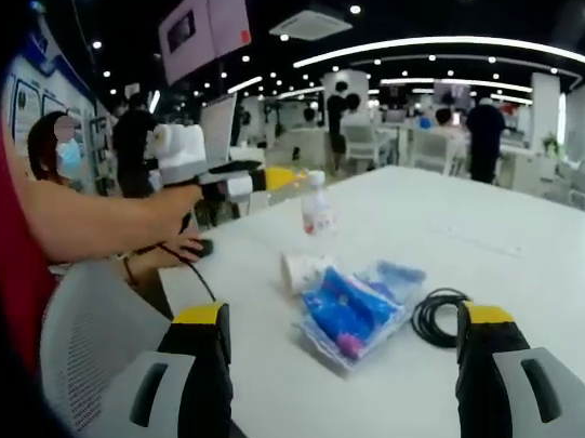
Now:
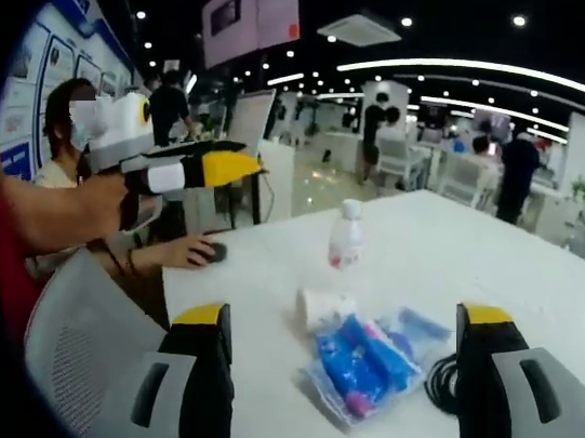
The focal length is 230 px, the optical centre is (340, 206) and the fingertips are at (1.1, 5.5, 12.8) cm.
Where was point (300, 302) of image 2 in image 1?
[284, 269]
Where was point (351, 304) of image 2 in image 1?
[329, 260]
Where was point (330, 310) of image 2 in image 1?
[311, 268]
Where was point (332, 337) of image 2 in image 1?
[317, 293]
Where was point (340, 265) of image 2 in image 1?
[314, 231]
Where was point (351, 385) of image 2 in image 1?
[341, 329]
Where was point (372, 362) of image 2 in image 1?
[356, 306]
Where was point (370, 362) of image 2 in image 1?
[354, 307]
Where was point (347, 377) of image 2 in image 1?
[336, 324]
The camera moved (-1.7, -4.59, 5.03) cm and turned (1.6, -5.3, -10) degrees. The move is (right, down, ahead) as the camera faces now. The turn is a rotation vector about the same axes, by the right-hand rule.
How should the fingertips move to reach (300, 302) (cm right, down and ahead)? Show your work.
Match in image 1: (284, 269)
Lens distortion: too large to triangulate
Depth by eye ≈ 31.8 cm
Right of the camera ≈ -6.0 cm
Down from the camera ≈ 14.3 cm
From the fingertips = (right, down, depth) - fingertips = (-6.0, 14.3, 31.8) - (1.1, 5.5, 12.8) = (-7.1, 8.8, 19.0) cm
Would the fingertips close on that exact spot? no
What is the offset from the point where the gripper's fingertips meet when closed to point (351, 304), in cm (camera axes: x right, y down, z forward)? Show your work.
Match in image 1: (329, 260)
Lens distortion: too large to triangulate
Depth by eye ≈ 31.8 cm
Right of the camera ≈ 1.8 cm
Down from the camera ≈ 14.5 cm
From the fingertips = (right, down, depth) - fingertips = (1.8, 14.5, 31.8) - (1.1, 5.5, 12.8) = (0.7, 9.0, 19.0) cm
Would the fingertips close on that exact spot? no
